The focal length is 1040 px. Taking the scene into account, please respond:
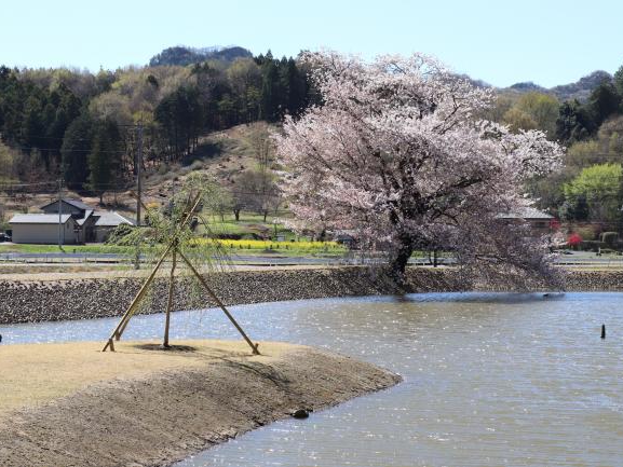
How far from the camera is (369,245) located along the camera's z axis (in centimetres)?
5422

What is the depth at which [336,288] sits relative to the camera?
2053 inches

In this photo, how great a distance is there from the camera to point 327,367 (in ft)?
77.9

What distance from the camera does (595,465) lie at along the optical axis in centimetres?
1706

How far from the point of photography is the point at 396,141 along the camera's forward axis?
5272 cm

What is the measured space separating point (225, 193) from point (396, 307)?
2156 cm

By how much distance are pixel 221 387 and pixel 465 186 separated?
117 feet

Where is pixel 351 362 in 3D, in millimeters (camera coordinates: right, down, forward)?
(963, 3123, 25046)

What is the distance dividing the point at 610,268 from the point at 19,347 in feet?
172

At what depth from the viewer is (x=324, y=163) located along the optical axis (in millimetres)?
56000

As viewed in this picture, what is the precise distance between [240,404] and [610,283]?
1821 inches

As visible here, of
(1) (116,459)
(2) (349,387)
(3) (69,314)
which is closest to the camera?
(1) (116,459)

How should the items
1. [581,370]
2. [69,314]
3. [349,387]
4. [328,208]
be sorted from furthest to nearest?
[328,208] > [69,314] > [581,370] > [349,387]

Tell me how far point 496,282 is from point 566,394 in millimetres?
31059

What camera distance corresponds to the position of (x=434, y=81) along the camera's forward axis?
56.8 meters

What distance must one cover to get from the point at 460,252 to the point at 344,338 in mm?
20860

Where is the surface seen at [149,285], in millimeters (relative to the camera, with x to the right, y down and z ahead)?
(-3680, 1178, 23611)

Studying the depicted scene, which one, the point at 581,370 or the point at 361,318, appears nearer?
the point at 581,370

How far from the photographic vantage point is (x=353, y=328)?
1422 inches

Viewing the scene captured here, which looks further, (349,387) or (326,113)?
(326,113)

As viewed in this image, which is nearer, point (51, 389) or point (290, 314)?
point (51, 389)

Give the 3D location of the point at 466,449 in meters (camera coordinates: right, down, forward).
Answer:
(2.67, 3.71, 17.84)

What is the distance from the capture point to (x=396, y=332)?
34936 mm
